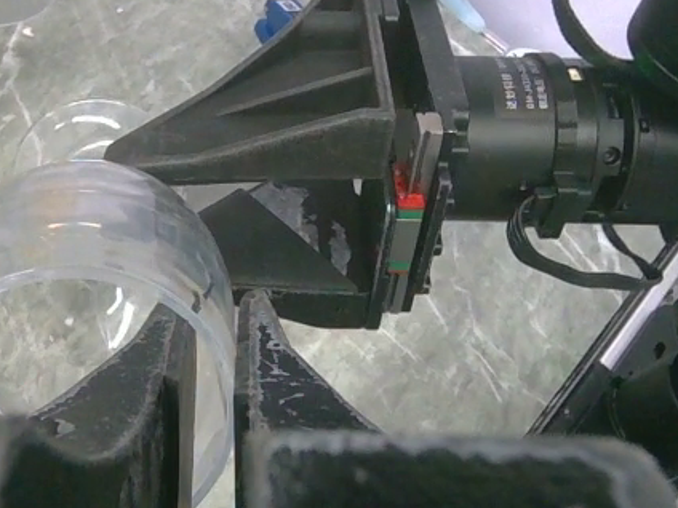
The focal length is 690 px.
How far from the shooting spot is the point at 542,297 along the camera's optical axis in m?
0.514

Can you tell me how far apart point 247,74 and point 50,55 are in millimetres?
350

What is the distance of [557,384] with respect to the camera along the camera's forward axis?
0.479 metres

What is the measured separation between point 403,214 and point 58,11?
1.414 ft

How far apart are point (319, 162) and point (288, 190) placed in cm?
4.5

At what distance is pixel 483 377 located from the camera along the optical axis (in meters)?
0.464

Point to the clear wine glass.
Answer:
(56, 259)

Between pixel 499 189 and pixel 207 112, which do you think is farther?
pixel 499 189

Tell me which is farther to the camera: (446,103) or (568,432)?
(568,432)

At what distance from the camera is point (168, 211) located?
166 millimetres

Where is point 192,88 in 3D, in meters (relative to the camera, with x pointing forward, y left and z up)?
(0.512, 0.112, 0.126)

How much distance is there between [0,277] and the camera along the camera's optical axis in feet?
0.453

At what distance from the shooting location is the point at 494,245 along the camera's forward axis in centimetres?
52.4

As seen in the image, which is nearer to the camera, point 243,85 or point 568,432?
point 243,85

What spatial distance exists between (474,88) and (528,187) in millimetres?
36

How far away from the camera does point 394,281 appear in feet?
0.721

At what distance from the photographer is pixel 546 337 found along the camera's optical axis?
0.496m

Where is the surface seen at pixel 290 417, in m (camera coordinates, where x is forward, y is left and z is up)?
(0.082, 0.006, -0.019)
